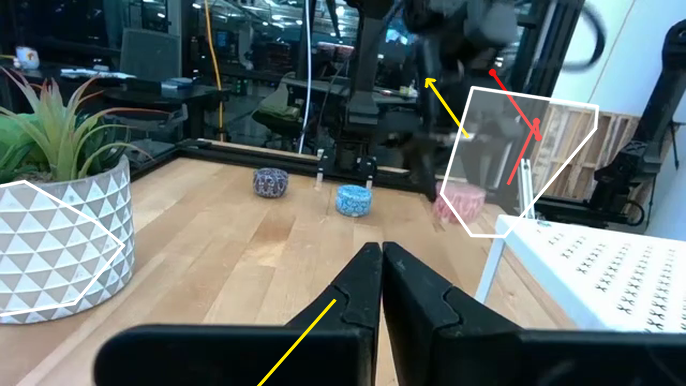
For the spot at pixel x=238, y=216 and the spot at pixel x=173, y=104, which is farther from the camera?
the spot at pixel x=173, y=104
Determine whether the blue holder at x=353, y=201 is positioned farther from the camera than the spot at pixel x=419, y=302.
yes
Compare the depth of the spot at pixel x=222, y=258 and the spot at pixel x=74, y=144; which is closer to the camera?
the spot at pixel x=74, y=144
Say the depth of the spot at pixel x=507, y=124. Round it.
43 centimetres
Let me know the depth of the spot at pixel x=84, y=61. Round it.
316 centimetres
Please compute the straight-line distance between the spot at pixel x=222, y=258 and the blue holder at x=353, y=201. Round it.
24 centimetres
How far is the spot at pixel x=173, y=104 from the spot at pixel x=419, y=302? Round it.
225 centimetres
